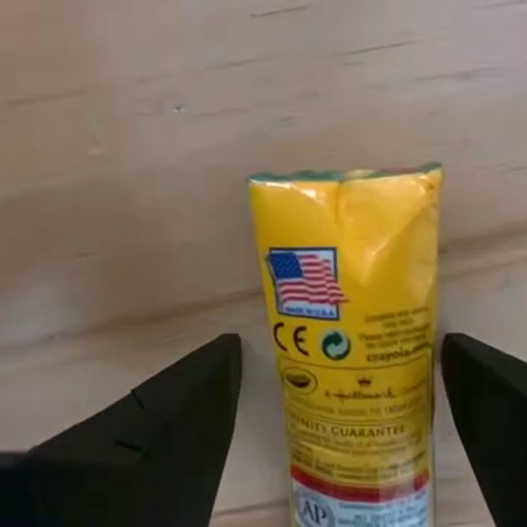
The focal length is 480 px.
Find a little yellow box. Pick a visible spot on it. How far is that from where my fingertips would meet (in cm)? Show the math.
Where the fingertips would meet: pixel (345, 350), depth ≈ 11.0 cm
Little yellow box: pixel (353, 366), depth ≈ 8.6 cm
Forward = object depth - fingertip depth = 8.6 - 11.0 = -2.4 cm
Right of the fingertips ≈ -0.1 cm
Down from the fingertips ≈ -0.1 cm
Straight-line distance = √(forward² + right² + down²) = √((-2.4)² + (-0.1)² + (-0.1)²) = 2.4 cm
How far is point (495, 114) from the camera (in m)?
0.097
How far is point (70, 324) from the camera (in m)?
0.106
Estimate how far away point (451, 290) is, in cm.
10.8
